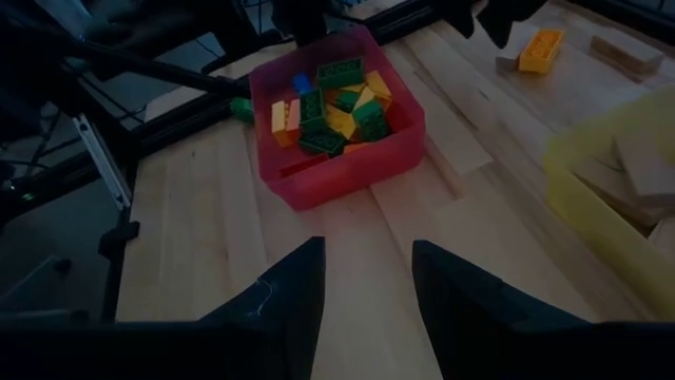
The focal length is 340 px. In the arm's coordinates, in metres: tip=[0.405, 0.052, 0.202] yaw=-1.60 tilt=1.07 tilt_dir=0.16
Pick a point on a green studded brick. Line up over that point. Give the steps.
Green studded brick: at (369, 114)
Spot straight below the gripper: (443, 378)
Gap right in the image: about -0.027 m
Gap up in the image: about 0.254 m
Image right, in the arm's axes = (cos(yaw), sin(yaw)) = (cos(-1.60), sin(-1.60)) = (-0.029, -1.000)
Image up, in the arm's axes = (-sin(yaw), cos(yaw)) = (1.000, -0.029)
Move = gap right * image right + gap up * image up = -0.027 * (-0.029, -1.000) + 0.254 * (1.000, -0.029) = (0.255, 0.020) m
Target = tip + move = (0.405, 0.052) + (0.255, 0.020) = (0.660, 0.072) m
Distance to move = sqrt(0.255^2 + 0.020^2) = 0.256 m
Lined up already (within 0.02 m)? 0.256 >= 0.02, so no
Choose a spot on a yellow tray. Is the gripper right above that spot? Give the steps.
Yellow tray: at (624, 249)
Spot straight below the gripper: (443, 378)
Gap right in the image: about 0.145 m
Gap up in the image: about 0.067 m
Image right, in the arm's axes = (cos(yaw), sin(yaw)) = (cos(-1.60), sin(-1.60)) = (-0.029, -1.000)
Image up, in the arm's axes = (-sin(yaw), cos(yaw)) = (1.000, -0.029)
Move = gap right * image right + gap up * image up = 0.145 * (-0.029, -1.000) + 0.067 * (1.000, -0.029) = (0.063, -0.147) m
Target = tip + move = (0.405, 0.052) + (0.063, -0.147) = (0.468, -0.095) m
Distance to move = sqrt(0.063^2 + (-0.147)^2) = 0.160 m
Lined up (within 0.02 m)? 0.160 >= 0.02, so no
